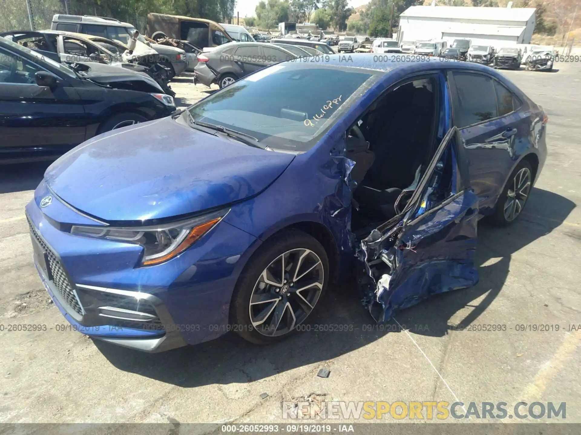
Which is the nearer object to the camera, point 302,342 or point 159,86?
point 302,342

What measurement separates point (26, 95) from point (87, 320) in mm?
3848

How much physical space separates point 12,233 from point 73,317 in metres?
2.17

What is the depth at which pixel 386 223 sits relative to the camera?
2.90 meters

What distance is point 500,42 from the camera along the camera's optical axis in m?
48.9

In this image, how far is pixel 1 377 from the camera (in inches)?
93.2

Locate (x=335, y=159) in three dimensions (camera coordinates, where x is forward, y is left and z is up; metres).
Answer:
(2.72, -0.29, 0.38)

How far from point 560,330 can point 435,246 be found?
1.13m

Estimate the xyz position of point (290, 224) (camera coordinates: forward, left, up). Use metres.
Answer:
(2.46, 0.00, -0.04)

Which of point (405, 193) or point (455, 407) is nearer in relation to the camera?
point (455, 407)

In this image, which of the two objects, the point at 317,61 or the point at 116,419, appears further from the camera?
the point at 317,61

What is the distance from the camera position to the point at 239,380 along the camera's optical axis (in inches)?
96.2

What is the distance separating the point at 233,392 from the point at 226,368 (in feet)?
0.64

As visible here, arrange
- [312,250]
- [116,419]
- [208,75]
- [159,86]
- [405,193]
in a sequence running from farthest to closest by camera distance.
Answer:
[208,75], [159,86], [405,193], [312,250], [116,419]

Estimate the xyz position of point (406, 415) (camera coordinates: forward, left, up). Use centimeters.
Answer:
(231, -64, -109)

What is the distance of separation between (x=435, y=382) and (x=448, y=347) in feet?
1.21

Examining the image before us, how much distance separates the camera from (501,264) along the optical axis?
3.90 meters

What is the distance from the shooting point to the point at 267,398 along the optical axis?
2.33 metres

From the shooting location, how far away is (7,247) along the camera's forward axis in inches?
145

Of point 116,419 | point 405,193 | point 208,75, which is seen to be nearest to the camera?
point 116,419

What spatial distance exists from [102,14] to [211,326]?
78.5 feet

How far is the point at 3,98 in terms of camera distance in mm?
4754

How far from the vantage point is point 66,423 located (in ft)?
6.95
